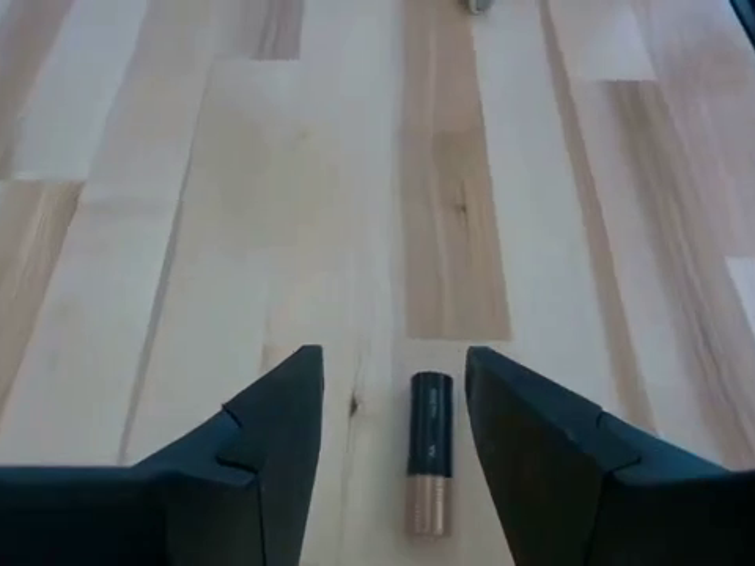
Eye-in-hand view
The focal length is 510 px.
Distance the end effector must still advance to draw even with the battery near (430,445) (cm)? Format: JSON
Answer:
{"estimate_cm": 3.2}
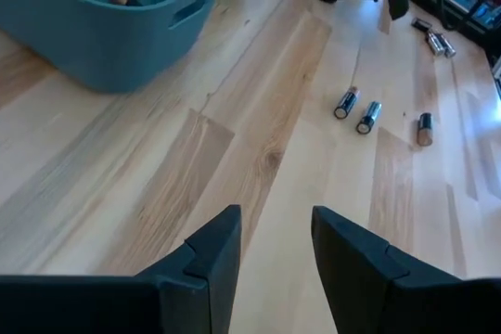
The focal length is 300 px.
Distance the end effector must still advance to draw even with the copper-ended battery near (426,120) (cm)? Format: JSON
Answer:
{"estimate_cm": 25.4}
